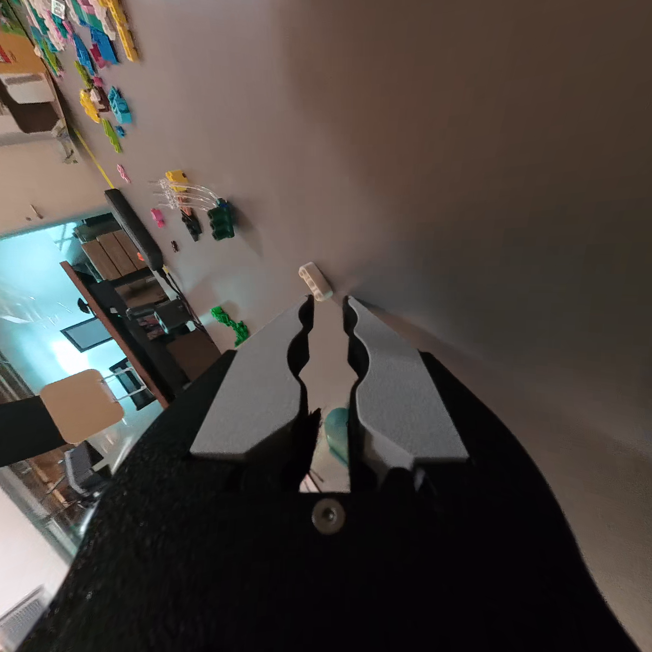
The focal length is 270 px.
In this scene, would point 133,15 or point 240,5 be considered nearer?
point 240,5

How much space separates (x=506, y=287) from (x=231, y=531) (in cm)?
10.0

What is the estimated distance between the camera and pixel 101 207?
3330 mm

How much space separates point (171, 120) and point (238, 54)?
108 millimetres

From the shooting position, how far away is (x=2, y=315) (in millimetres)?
2824

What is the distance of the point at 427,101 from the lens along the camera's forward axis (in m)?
0.080

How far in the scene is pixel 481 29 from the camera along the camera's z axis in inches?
2.57

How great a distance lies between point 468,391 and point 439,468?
0.028 m

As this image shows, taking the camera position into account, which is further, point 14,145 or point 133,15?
point 14,145

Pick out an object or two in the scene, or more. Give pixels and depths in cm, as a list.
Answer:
- small white brick (315, 282): 15.7 cm
- grey table (458, 176): 8.4 cm

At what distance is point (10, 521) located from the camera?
2.622 meters

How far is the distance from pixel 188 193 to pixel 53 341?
156.64 inches

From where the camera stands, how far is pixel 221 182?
0.628 feet

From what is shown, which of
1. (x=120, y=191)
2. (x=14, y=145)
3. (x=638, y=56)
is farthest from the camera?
(x=14, y=145)

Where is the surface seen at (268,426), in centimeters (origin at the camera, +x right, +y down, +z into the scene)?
(-1.5, 2.6, 6.9)

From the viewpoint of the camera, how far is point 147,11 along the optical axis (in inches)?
6.06

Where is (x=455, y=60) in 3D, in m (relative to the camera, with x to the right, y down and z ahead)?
(0.034, -0.069, 0.071)

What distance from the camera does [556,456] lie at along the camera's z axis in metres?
0.107
